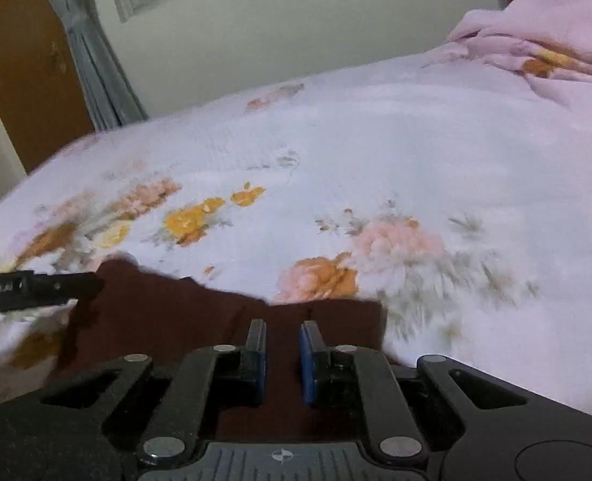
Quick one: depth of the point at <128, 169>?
~62.8 centimetres
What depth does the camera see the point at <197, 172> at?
~50.5 centimetres
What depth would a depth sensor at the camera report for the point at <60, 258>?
~41.5 centimetres
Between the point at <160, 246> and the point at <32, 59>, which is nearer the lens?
the point at <160, 246>
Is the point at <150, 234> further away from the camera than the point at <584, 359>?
yes
